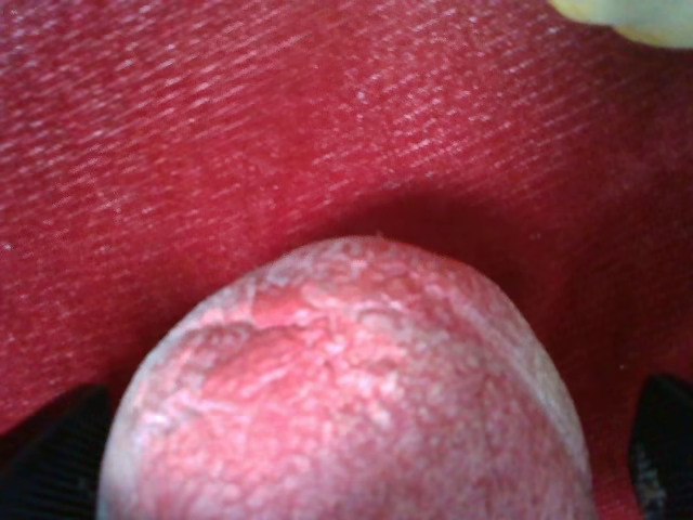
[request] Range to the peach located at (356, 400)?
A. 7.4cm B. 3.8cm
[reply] A
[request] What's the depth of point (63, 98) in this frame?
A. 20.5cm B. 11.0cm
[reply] B
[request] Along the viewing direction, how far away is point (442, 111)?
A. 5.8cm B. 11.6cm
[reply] B
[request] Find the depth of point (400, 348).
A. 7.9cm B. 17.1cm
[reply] A
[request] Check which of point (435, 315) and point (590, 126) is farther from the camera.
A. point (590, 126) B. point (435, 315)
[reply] A
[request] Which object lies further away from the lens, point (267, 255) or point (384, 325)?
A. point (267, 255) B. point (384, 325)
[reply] A
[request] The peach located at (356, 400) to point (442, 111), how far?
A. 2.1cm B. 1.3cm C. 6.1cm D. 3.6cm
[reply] C
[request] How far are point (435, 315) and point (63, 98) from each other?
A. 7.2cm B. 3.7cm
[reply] A
